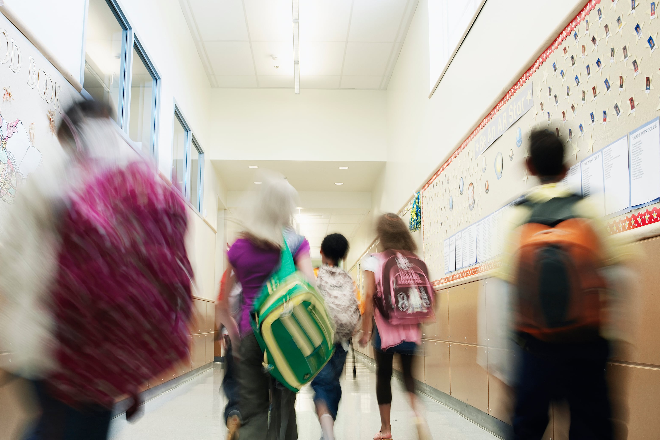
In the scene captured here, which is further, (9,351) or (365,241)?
(365,241)

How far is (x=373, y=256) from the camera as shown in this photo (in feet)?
10.4

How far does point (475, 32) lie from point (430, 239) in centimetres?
254

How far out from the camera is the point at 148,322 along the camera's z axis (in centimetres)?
116

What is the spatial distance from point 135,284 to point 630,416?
2023 millimetres

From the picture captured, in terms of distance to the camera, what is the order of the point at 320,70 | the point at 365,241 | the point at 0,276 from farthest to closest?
the point at 365,241 → the point at 320,70 → the point at 0,276

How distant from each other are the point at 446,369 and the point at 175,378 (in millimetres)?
3266

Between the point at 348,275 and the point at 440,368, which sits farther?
the point at 440,368

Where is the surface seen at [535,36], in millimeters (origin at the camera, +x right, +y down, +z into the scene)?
(1235, -1105, 3359)

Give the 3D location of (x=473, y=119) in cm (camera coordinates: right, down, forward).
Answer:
(118, -83, 462)

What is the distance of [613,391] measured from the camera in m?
1.50

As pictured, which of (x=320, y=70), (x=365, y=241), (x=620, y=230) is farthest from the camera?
(x=365, y=241)

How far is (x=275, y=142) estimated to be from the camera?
31.7 ft

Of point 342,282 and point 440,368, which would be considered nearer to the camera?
point 342,282

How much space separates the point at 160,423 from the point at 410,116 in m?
5.09

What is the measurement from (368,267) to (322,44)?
5.79 metres

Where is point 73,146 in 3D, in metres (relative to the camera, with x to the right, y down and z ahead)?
(-0.56, -0.16, 1.19)

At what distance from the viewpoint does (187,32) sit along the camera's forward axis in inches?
299

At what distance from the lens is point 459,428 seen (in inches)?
156

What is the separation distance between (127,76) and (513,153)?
3.51 m

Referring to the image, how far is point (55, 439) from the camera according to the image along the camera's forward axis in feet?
3.69

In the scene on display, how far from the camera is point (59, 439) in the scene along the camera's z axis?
1123mm

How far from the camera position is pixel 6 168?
2701mm
